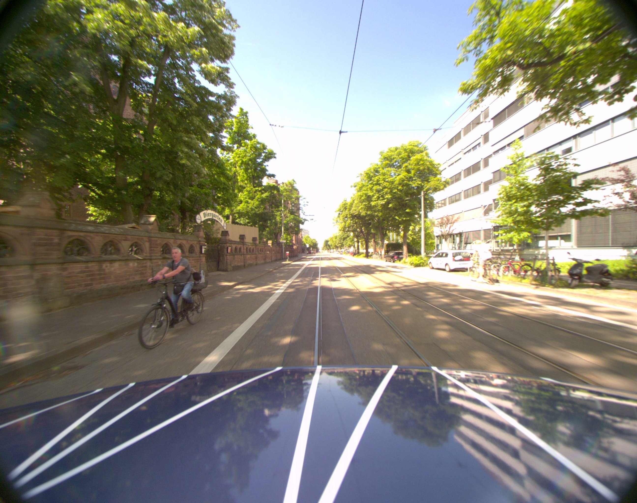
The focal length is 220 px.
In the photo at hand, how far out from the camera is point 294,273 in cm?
1669

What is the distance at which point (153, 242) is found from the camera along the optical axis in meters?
8.86

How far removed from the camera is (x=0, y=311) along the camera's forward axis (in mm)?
4640

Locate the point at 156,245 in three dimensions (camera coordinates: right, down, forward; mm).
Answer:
(-6568, -323, 9002)

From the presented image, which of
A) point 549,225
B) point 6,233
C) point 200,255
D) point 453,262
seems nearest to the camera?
point 6,233

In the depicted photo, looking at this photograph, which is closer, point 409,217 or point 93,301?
point 93,301

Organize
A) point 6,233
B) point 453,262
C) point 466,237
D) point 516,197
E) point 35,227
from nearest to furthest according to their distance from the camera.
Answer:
1. point 6,233
2. point 35,227
3. point 516,197
4. point 453,262
5. point 466,237

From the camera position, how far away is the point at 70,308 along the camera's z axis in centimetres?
590

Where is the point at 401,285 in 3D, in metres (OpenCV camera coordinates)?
(3.71, 1.43, 10.11)

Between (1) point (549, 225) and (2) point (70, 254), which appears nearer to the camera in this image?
(2) point (70, 254)

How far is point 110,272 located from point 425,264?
2087cm

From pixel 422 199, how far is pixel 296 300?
1898 cm

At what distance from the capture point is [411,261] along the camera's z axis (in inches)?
827

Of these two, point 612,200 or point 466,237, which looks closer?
point 612,200

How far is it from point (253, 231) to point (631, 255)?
31.7 meters

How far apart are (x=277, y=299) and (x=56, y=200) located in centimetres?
1204

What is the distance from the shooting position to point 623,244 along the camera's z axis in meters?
14.6

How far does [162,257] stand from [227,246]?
20.2ft

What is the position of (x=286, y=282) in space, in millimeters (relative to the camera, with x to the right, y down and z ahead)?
(-1741, 1519, 11839)

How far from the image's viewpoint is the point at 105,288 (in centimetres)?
692

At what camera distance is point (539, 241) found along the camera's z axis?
20.6 m

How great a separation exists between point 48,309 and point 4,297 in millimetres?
746

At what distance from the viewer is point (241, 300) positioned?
26.3 ft
